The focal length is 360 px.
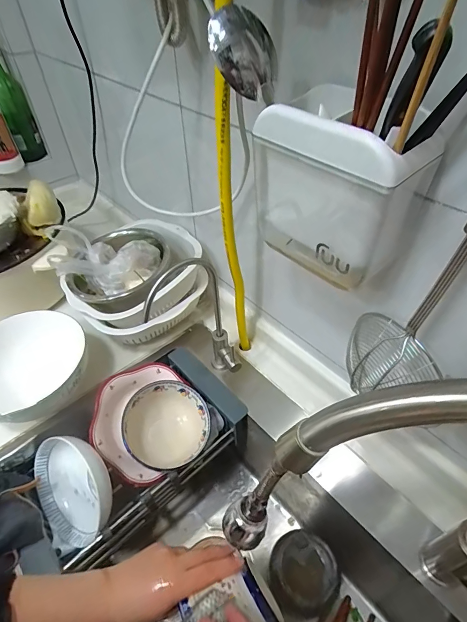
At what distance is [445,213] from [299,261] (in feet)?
0.487

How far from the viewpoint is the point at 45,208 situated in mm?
709

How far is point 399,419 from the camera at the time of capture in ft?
0.654

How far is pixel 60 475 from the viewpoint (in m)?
0.584

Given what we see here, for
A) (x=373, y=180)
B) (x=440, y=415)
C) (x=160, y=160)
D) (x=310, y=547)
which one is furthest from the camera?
(x=160, y=160)

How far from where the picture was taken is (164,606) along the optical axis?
0.376 meters

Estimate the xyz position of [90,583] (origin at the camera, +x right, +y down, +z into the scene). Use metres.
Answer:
(-0.150, 0.286, 0.376)

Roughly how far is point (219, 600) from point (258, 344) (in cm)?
39.5

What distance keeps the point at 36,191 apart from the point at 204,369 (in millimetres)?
491

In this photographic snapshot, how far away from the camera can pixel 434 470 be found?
50.2 cm

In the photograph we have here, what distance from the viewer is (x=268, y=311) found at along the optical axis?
650mm

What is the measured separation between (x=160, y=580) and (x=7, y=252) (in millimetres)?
602

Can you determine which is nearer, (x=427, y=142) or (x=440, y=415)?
(x=440, y=415)

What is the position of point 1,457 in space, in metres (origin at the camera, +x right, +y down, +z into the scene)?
(-0.339, 0.214, 0.523)

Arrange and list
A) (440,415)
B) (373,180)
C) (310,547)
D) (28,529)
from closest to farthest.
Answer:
(440,415)
(373,180)
(28,529)
(310,547)

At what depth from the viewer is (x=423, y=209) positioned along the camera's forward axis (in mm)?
338

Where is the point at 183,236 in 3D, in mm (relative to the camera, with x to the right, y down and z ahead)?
(-95, -143, 686)

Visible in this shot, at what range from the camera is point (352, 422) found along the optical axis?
21.5 cm

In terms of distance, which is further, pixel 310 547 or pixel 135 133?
pixel 135 133

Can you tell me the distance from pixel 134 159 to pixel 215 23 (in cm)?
79.5

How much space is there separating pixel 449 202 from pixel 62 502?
662mm

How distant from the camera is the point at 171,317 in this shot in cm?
64.2

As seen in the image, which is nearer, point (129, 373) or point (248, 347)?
point (129, 373)
